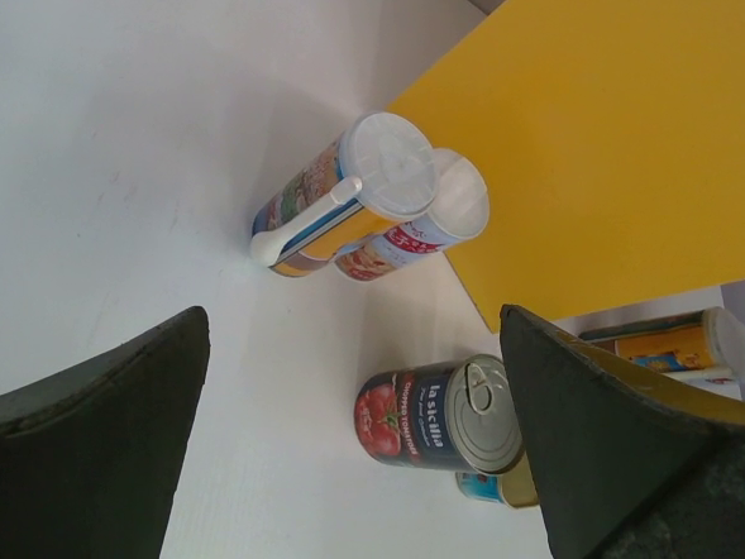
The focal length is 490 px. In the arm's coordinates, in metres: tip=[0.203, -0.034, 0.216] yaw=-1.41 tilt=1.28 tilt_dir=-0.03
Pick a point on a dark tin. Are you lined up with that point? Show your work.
Dark tin: at (440, 412)
Going straight down, the gripper lands at: (182, 379)
Error right in the picture: about 0.134 m
Error up in the picture: about -0.023 m
Picture right, in the arm's axes = (cos(yaw), sin(yaw)) = (cos(-1.41), sin(-1.41)) = (0.160, -0.987)
Picture up, in the arm's axes = (-sin(yaw), cos(yaw)) = (0.987, 0.160)
Move = error right * picture right + error up * picture up = 0.134 * (0.160, -0.987) + (-0.023) * (0.987, 0.160) = (-0.001, -0.136) m
Goal = tip + move = (0.203, -0.034) + (-0.001, -0.136) = (0.202, -0.170) m
Length of the move = sqrt((-0.001)^2 + (-0.136)^2) = 0.136 m
Lined up (within 0.02 m)? 0.136 >= 0.02, so no
